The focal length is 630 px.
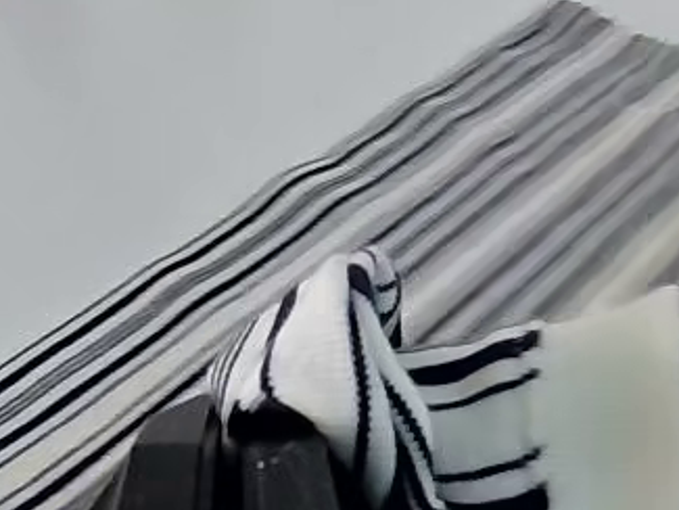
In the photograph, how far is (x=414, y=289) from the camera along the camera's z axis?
20.9cm

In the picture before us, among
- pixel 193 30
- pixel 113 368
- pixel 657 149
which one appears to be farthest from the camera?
pixel 193 30

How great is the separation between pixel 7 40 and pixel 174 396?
11.05 inches

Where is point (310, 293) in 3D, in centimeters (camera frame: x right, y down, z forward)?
(-0.4, 0.5, 8.5)

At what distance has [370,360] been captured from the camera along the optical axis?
0.253 feet

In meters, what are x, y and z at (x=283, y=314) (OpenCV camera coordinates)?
(-0.008, 0.008, 0.087)

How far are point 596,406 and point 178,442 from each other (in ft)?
0.226

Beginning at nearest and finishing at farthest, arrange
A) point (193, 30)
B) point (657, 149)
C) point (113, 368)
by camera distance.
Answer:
point (113, 368) < point (657, 149) < point (193, 30)

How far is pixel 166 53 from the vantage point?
344mm

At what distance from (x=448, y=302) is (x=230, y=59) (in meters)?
0.193

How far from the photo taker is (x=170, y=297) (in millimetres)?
207

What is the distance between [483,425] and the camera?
10.1cm

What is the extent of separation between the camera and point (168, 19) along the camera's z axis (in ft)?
1.227

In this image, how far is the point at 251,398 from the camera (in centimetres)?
7.6

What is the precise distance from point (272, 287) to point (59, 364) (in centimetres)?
7.3

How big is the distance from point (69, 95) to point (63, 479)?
0.714ft

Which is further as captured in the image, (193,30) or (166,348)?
(193,30)

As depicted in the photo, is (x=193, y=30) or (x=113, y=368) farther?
(x=193, y=30)

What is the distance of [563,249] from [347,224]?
7.1 centimetres

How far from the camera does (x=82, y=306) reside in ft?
0.669

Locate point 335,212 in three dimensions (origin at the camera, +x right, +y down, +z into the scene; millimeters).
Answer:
(-2, -15, 242)

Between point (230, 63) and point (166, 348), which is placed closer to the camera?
point (166, 348)

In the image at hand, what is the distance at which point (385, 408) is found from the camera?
0.076 m
